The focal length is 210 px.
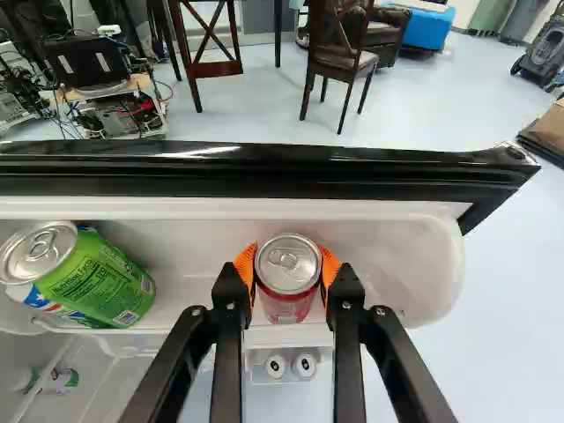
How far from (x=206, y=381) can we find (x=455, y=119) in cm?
265.9

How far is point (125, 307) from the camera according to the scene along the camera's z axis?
7.65 inches

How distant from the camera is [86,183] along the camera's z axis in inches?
5.25

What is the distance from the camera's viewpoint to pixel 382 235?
0.196 meters

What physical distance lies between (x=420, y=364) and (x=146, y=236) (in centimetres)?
21.8

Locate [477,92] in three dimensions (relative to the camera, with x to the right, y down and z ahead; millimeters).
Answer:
(2195, -1501, 2411)

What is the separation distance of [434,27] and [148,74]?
11.126ft

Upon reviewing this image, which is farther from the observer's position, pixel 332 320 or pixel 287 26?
pixel 287 26

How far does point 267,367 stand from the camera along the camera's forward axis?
541mm

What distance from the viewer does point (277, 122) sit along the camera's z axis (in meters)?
1.745

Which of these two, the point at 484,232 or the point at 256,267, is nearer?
the point at 256,267

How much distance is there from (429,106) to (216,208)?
2.673 meters

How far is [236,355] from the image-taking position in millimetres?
99

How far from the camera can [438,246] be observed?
162 millimetres

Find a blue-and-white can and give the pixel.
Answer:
(37, 299)

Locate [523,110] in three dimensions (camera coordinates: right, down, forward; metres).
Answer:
(2.549, -1.196, 2.209)

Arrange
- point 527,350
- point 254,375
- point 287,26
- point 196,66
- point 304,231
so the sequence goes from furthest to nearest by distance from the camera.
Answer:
point 287,26 → point 196,66 → point 527,350 → point 254,375 → point 304,231

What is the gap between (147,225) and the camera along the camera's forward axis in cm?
17.8

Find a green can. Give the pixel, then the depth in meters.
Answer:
[105, 286], 0.167 meters
